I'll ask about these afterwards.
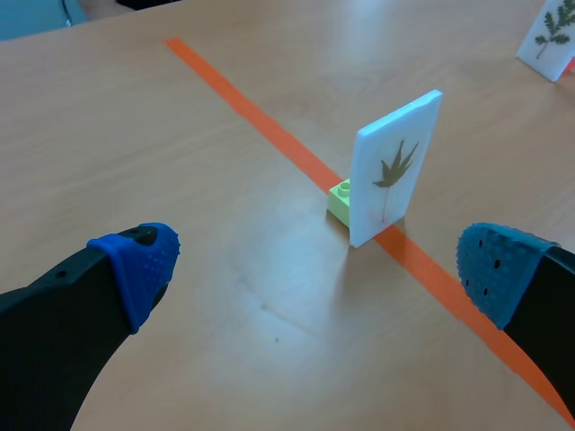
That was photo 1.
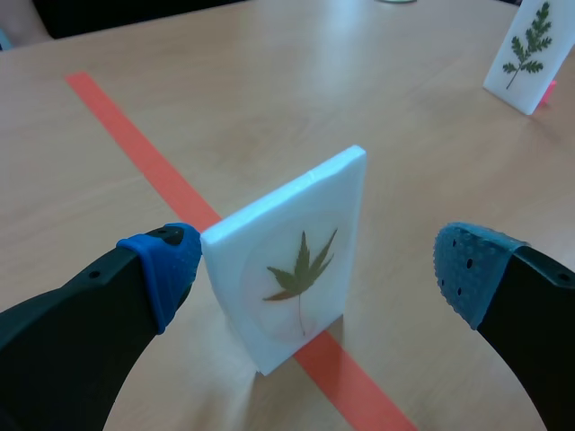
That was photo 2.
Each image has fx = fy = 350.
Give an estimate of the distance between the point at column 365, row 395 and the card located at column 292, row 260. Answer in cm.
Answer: 7.3 centimetres.
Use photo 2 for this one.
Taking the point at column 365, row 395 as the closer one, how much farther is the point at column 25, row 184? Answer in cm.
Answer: 7.1 centimetres.
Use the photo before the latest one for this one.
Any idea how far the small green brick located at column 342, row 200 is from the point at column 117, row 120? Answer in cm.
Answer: 20.3 centimetres.
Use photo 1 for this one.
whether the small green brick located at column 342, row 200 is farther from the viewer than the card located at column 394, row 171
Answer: Yep.
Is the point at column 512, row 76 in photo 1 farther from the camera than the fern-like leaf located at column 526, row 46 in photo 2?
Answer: Yep.
